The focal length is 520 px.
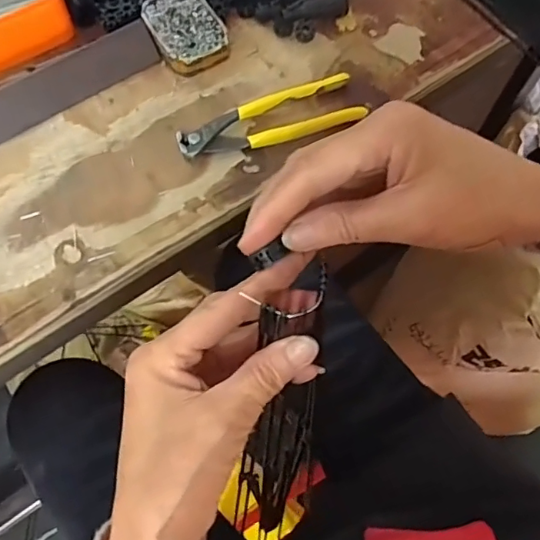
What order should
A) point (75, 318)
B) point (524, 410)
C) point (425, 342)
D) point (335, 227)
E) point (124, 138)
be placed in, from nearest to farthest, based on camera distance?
point (335, 227), point (75, 318), point (124, 138), point (425, 342), point (524, 410)

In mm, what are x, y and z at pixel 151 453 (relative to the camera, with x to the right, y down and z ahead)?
(-52, 81, 231)

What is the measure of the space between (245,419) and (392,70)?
1.246 ft

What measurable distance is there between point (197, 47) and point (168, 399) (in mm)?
356

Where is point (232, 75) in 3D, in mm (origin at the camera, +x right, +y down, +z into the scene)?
(-35, -182, 485)

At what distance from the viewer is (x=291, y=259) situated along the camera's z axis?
0.25 meters

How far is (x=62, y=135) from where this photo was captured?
0.46 meters

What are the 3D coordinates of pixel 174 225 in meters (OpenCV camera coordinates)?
(-0.079, -0.037, 0.429)

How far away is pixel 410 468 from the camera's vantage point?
1.545ft

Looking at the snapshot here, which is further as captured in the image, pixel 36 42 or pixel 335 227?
pixel 36 42

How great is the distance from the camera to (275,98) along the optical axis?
18.46 inches

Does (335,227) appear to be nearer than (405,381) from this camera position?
Yes

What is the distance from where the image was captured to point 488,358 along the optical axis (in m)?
0.70

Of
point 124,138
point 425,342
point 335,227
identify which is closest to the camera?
point 335,227

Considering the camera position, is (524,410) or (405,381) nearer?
(405,381)

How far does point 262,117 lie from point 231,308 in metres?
0.27

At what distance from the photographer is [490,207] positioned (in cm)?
22.2

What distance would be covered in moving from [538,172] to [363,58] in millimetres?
297

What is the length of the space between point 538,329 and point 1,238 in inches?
22.31

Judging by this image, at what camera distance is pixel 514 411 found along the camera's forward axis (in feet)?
3.35

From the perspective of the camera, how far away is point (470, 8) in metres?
0.51

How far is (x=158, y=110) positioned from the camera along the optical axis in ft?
1.55

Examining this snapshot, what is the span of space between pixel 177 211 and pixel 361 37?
0.25 meters
